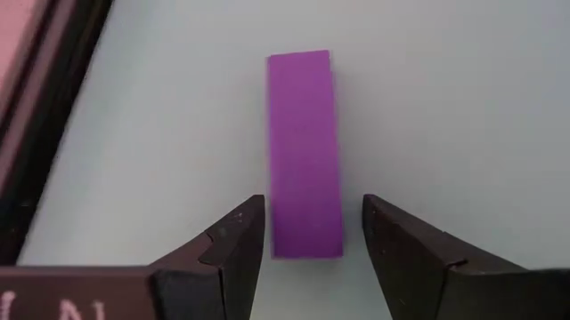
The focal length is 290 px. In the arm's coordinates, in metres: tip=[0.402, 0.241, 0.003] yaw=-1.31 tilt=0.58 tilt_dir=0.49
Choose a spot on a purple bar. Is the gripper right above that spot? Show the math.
Purple bar: pixel (305, 153)
Spot straight below the gripper: (314, 212)
Gap right in the image ≈ -0.001 m
Gap up in the image ≈ 0.019 m
Image right, in the arm's axes = (cos(yaw), sin(yaw)) = (cos(-1.31), sin(-1.31)) = (0.258, -0.966)
Image up, in the arm's axes = (-sin(yaw), cos(yaw)) = (0.966, 0.258)
Move = gap right × image right + gap up × image up = -0.001 × (0.258, -0.966) + 0.019 × (0.966, 0.258) = (0.018, 0.006) m
New position = tip + move = (0.402, 0.241) + (0.018, 0.006) = (0.420, 0.247) m
Length of the move = √(0.018² + 0.006²) = 0.019 m
Lined up (within 0.02 m)? 0.019 < 0.02, so yes
